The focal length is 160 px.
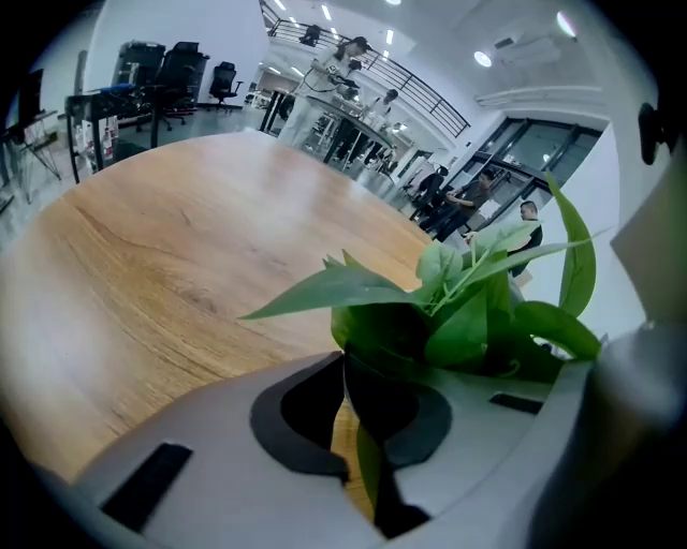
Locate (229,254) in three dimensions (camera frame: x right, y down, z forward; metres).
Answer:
(-0.151, -0.026, 0.189)

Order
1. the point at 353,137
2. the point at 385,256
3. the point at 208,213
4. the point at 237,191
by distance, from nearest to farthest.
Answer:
the point at 208,213 → the point at 237,191 → the point at 385,256 → the point at 353,137

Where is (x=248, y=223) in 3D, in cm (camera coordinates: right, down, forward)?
(-15.4, -8.3, 23.6)

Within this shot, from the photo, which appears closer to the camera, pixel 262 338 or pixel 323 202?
pixel 262 338

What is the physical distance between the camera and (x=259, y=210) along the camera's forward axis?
0.265 meters

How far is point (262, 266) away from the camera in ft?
0.677

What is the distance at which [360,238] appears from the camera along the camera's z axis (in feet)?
1.264

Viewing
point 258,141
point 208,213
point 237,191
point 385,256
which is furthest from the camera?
point 258,141

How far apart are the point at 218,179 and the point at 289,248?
22.6 cm

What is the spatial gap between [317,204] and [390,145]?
130.3 centimetres

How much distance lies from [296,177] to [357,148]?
342.3 centimetres

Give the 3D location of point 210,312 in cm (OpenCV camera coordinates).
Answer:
(-13.8, 4.0, 14.0)

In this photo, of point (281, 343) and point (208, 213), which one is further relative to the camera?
point (208, 213)

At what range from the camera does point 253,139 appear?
1.516 ft

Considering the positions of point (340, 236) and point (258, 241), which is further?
point (340, 236)

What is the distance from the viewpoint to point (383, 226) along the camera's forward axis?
52.3 cm

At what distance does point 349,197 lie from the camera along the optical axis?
52.7 centimetres

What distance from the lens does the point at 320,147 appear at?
326.9cm

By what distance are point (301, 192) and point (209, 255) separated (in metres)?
0.284

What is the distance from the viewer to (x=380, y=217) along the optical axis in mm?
569

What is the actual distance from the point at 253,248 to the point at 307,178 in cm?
35.3

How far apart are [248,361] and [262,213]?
0.241 metres

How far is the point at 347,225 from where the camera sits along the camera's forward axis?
1.289 feet
